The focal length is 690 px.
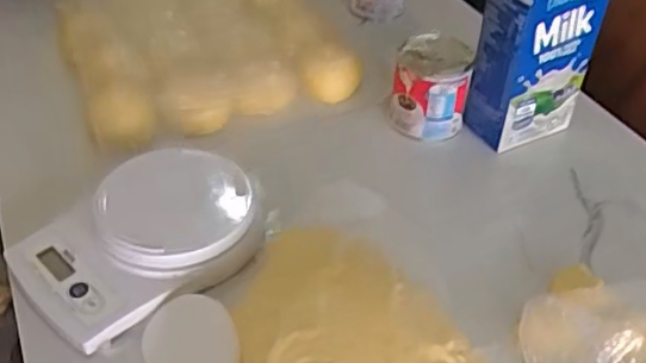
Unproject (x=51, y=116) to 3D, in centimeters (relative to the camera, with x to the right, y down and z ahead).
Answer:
(-27.7, -6.7, 70.1)

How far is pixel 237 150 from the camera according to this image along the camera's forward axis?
695mm

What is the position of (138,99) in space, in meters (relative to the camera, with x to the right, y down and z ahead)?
(-0.172, -0.077, 0.641)

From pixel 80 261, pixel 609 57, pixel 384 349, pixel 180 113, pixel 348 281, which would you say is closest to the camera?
pixel 384 349

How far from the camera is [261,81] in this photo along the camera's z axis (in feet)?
2.258

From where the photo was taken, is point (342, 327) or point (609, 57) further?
point (609, 57)

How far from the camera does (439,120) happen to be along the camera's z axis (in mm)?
646

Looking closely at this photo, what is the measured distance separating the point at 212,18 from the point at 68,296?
15.05 inches

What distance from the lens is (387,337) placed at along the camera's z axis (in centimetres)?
43.5

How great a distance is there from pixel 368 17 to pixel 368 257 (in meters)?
0.403

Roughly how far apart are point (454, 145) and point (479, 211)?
3.03 inches

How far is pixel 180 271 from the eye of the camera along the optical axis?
1.689 ft

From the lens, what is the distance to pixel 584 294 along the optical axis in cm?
40.5

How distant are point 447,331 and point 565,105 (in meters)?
0.304

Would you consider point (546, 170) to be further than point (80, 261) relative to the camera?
Yes

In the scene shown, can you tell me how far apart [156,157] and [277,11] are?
237 mm

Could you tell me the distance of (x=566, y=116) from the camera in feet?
2.192

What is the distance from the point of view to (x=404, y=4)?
0.815 m

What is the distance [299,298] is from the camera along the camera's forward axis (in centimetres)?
46.4

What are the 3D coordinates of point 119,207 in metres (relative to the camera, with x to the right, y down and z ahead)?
(-0.171, 0.022, 0.582)

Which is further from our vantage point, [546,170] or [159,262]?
[546,170]

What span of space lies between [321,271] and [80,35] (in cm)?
40.2

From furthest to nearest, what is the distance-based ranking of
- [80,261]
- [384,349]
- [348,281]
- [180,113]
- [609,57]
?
[609,57]
[180,113]
[80,261]
[348,281]
[384,349]
